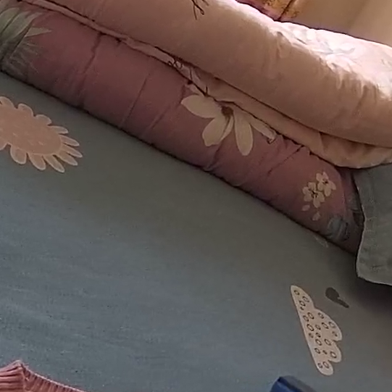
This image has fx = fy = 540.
Say which is nearer to the lens: the spot at (x=88, y=124) or the spot at (x=188, y=342). Return JSON.
Answer: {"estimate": "spot at (x=188, y=342)"}
Let me check the distance from the spot at (x=146, y=306) to the spot at (x=61, y=25). In centimeters, please. Return JSON.
Answer: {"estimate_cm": 41.9}
Find the depth of the spot at (x=61, y=25). In centimeters, please. Return JSON.
Answer: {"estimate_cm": 68.3}
How far away does the spot at (x=146, y=306) sit from the point where this was shot? In centimeters, please. Return JSON.
Answer: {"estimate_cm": 45.1}
Please identify which of the spot at (x=314, y=26) and the spot at (x=378, y=233) is nearest the camera. Return JSON.
Answer: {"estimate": "spot at (x=378, y=233)"}
does the spot at (x=241, y=225) sit further than 100cm away from the lens
Return JSON.
Answer: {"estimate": false}
